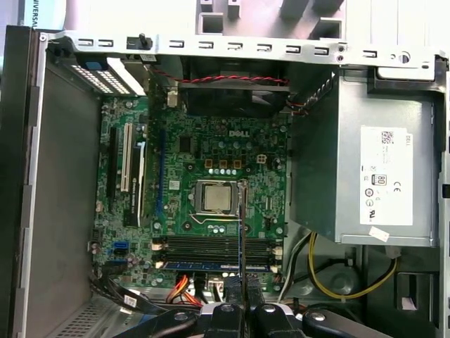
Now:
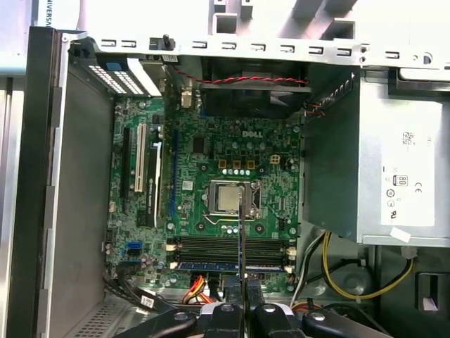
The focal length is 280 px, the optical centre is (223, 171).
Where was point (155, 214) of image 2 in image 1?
[139, 213]
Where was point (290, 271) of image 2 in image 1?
[275, 271]
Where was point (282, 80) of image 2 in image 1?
[260, 79]
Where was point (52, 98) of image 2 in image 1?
[29, 98]
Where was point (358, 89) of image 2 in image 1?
[337, 88]
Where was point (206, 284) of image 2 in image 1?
[191, 283]
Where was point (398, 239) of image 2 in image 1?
[377, 239]
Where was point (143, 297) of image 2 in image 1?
[126, 296]
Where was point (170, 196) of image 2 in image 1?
[156, 196]
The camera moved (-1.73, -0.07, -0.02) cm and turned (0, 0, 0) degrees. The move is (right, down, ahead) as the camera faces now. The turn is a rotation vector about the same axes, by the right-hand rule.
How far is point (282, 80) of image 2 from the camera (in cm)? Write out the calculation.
Same point in image 1: (260, 79)
Lens distortion: small
With the camera's turn undone = (260, 79) rotated by (0, 0, 0) degrees = (260, 79)
Disparity in x = 260 - 282 = -22 px
Pixels from centre = 260 - 223 = 37 px
Depth = (focal length · move right - pixels from centre · move ahead) / disparity = (280 · (-1.73) - 37 · (-0.02)) / (-22) = (-484.4 - (-0.74)) / (-22) = -483.66 / (-22) = 22.0 cm
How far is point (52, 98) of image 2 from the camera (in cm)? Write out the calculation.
Same point in image 1: (29, 98)
Lens distortion: small
With the camera's turn undone = (29, 98) rotated by (0, 0, 0) degrees = (29, 98)
Disparity in x = 29 - 52 = -23 px
Pixels from centre = 29 - 223 = -194 px
Depth = (focal length · move right - pixels from centre · move ahead) / disparity = (280 · (-1.73) - (-194) · (-0.02)) / (-23) = (-484.4 - 3.88) / (-23) = -488.28 / (-23) = 21.2 cm
